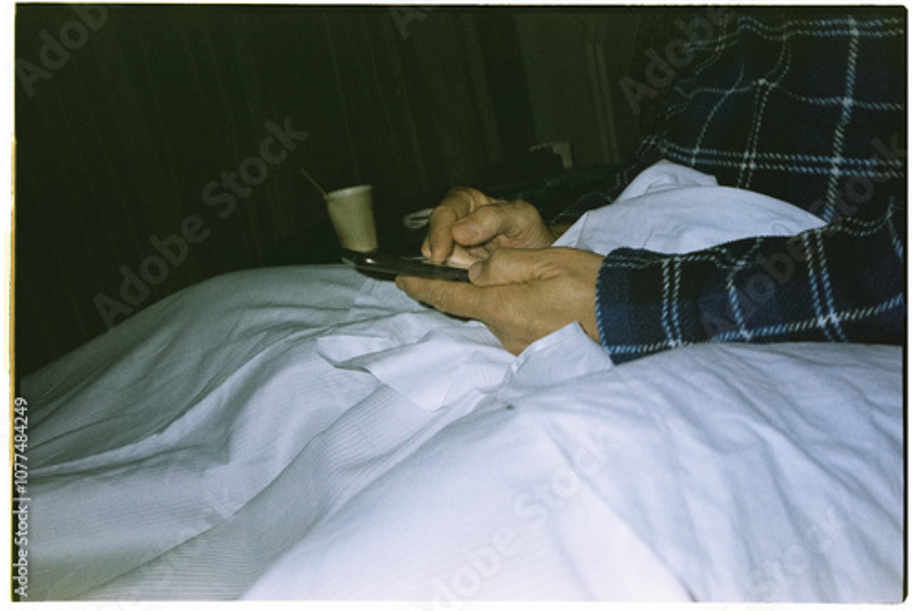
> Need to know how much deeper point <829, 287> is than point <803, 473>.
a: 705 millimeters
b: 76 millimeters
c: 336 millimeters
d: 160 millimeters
d
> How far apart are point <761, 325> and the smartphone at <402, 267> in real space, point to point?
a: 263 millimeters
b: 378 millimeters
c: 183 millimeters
b
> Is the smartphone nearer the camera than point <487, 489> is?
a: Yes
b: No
b
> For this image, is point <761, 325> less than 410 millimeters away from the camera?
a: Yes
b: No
b
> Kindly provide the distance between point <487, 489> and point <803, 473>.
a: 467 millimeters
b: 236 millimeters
b
